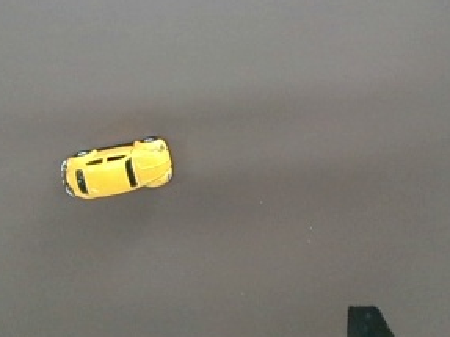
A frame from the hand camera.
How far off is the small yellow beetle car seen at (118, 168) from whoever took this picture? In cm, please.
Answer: 59.5
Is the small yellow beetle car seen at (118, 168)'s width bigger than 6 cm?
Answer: no
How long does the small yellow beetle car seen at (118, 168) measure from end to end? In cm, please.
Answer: 11.1
